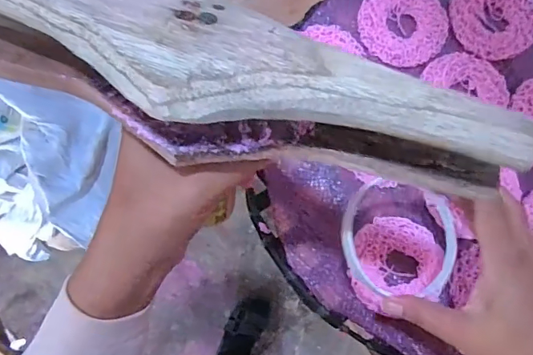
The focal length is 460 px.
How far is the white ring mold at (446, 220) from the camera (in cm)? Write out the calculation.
Edge pixels: (376, 179), (376, 295)
Physical size ≈ 8.3 cm
Size in pixels = 295 - 179 = 116 px
Depth = focal length · physical size / size in pixels = 460 · 8.3 / 116 = 32.9 cm
